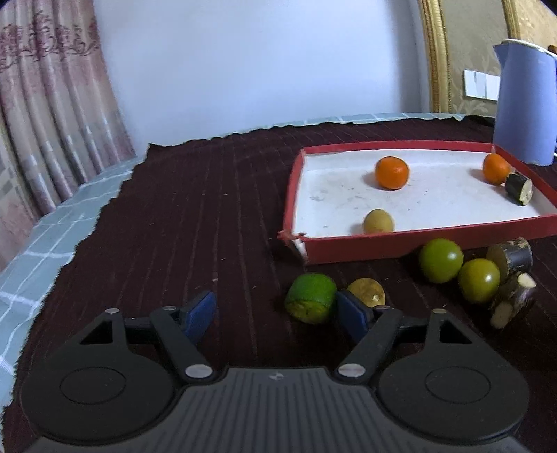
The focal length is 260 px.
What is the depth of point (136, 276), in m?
0.237
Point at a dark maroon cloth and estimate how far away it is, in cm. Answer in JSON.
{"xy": [191, 227], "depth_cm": 29.4}
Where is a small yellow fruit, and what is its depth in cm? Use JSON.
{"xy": [378, 221], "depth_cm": 20.3}
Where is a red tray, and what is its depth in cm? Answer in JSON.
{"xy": [400, 244], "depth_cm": 18.3}
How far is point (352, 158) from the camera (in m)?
0.333
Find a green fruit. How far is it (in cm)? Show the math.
Pixel: (310, 298)
Endpoints: (288, 290), (334, 304)
Size in the image = √((334 - 288)² + (304 - 290)²) = 48 px
Physical size ≈ 2.7 cm
Depth = focal length · physical size / size in the image = 260 · 2.7 / 48 = 14.6 cm
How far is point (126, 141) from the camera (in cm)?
99.3
